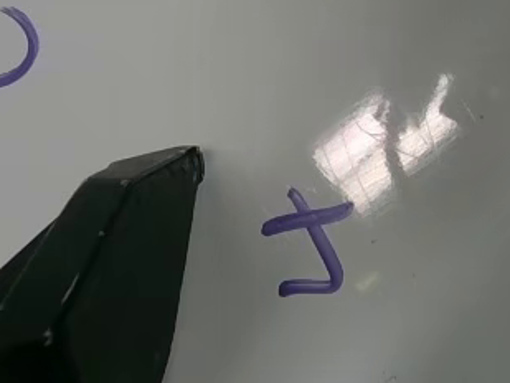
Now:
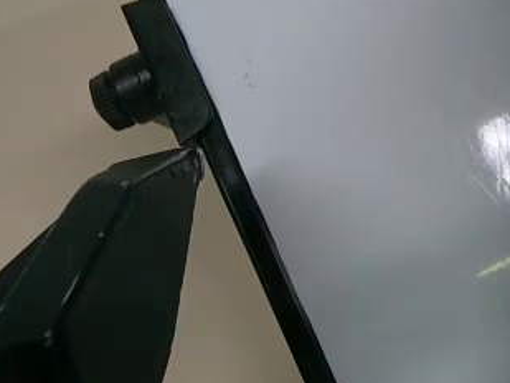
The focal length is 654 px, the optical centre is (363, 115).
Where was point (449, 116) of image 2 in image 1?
hidden
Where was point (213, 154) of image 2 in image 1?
moved
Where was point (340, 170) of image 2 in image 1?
out of view
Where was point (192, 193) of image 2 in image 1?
on the gripper
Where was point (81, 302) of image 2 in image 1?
on the gripper
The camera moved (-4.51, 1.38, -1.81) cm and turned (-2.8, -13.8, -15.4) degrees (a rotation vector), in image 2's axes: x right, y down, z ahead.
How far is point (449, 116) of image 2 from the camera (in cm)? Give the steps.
In image 1: hidden, so can't triangulate
Depth by eye ~ 12.5 cm
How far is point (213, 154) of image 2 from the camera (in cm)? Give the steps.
In image 1: it moved, so can't triangulate
Depth by eye ~ 12.5 cm
